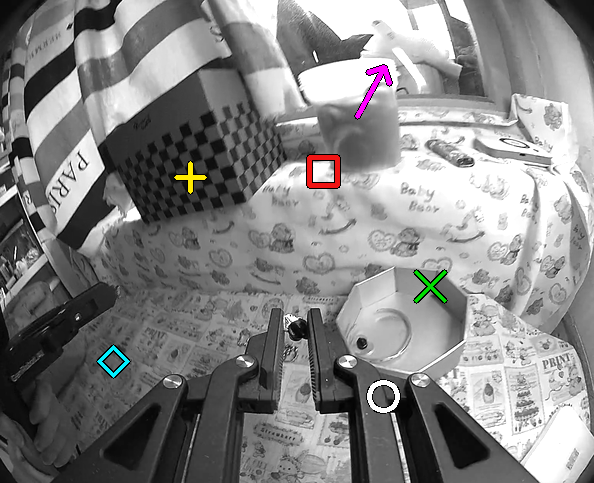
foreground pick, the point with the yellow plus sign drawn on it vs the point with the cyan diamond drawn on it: The point with the yellow plus sign drawn on it
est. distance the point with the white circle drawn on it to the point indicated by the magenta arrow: 222 mm
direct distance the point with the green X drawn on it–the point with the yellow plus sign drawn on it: 276 mm
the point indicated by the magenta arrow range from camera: 151 mm
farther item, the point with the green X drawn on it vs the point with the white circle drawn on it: The point with the green X drawn on it
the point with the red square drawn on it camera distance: 225 mm
